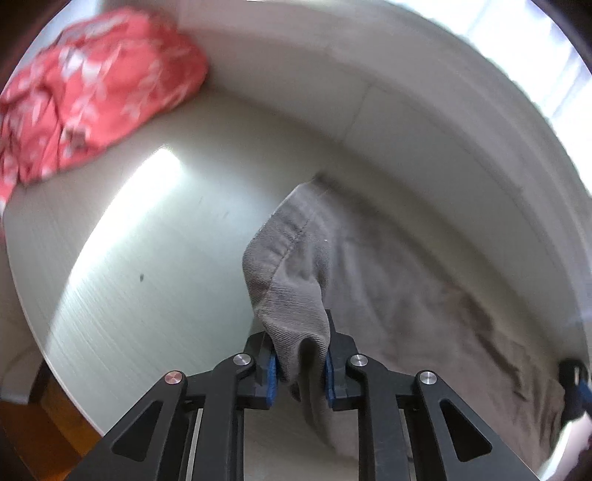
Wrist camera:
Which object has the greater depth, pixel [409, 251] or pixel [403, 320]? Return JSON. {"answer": "pixel [409, 251]"}
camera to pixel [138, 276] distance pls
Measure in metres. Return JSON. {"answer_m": 0.138}
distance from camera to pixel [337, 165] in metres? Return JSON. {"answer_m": 0.255}
